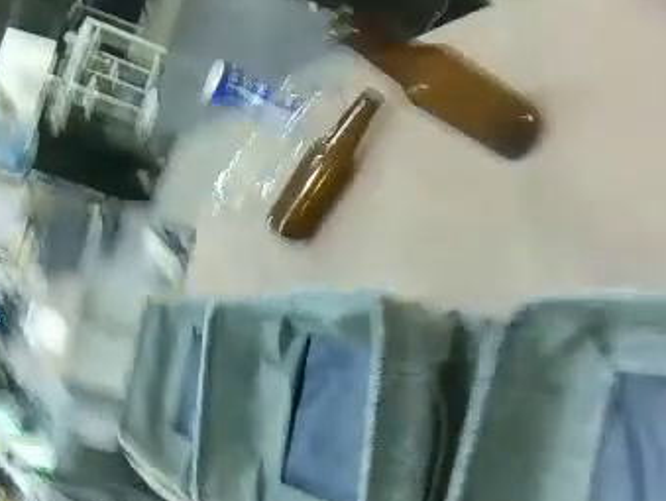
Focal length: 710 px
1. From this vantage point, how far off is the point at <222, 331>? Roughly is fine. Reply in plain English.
The point at <222, 331> has a depth from the camera of 28 inches.
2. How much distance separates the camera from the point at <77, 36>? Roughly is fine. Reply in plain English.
In this image, the depth of the point at <77, 36> is roughly 183 inches.
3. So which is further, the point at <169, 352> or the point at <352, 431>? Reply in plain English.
Comparing the point at <352, 431> and the point at <169, 352>, the more distant object is the point at <169, 352>.
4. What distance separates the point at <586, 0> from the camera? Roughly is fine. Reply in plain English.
The distance between the lens and the point at <586, 0> is 22 inches.
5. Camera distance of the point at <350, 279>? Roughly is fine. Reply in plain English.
Seen from the camera, the point at <350, 279> lies at a depth of 29 inches.
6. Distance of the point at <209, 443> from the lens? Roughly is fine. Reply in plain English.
The image puts the point at <209, 443> at a depth of 28 inches.
